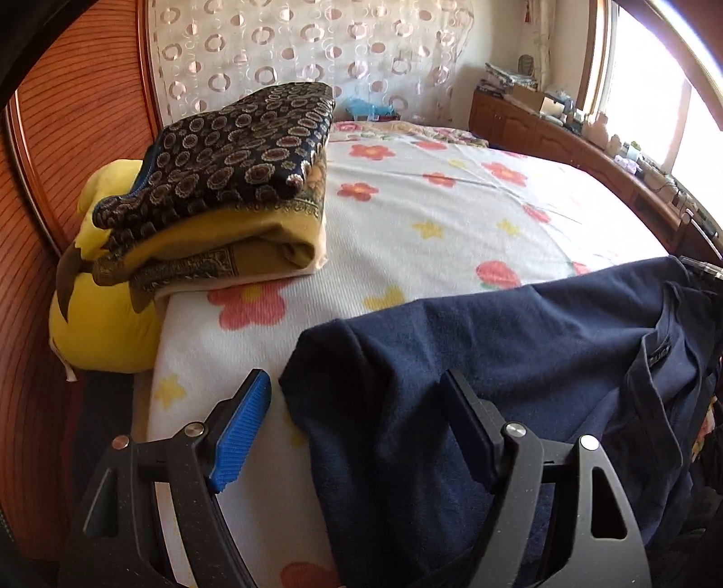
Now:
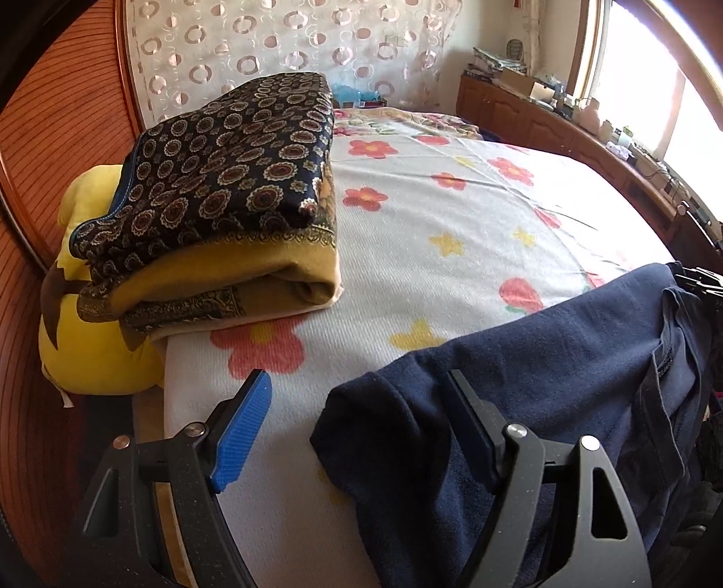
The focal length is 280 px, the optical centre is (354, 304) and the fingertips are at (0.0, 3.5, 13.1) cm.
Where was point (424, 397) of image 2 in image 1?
[382, 343]
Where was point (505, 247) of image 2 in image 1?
[487, 234]
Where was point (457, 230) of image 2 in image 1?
[440, 219]
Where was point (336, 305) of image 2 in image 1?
[319, 273]
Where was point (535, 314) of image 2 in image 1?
[509, 289]
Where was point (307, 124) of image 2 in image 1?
[304, 122]
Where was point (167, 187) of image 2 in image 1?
[183, 170]
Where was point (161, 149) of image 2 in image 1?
[180, 142]
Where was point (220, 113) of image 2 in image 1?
[232, 113]
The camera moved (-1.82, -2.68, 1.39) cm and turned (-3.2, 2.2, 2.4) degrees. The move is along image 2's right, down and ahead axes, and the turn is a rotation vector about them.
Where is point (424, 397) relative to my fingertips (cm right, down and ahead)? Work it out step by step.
Same point in image 1: (382, 343)
Lens distortion: too large to triangulate
Estimated depth ≈ 10.3 cm
Right of the camera ≈ 2.7 cm
Down from the camera ≈ 3.6 cm
From the fingertips = (right, down, depth) - fingertips = (2.7, 3.6, 10.3) - (0.0, 3.5, 13.1) = (2.7, 0.1, -2.8) cm
Would closing now pinch that exact spot? maybe
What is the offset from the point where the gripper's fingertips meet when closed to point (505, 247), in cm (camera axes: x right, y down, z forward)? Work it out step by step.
Same point in image 1: (487, 234)
Lens distortion: noticeable, but triangulation still works here
Corrected for the turn = (487, 234) rotated by (3.2, -2.2, -2.4) degrees = (473, 213)
Disparity in y = 213 - 247 = -34 px
Pixels from centre = 213 - 304 = -91 px
Depth = (focal length × move down - pixels from centre × move ahead) / disparity = (280 × (-2.68) - (-91) × 1.39) / (-34) = (-750.4 - (-126.49)) / (-34) = -623.91 / (-34) = 18.4 cm
Right of the camera ≈ 11.3 cm
Down from the camera ≈ -4.3 cm
From the fingertips = (right, down, depth) - fingertips = (11.3, -4.3, 18.4) - (0.0, 3.5, 13.1) = (11.3, -7.8, 5.3) cm
Would closing now pinch that exact spot? no
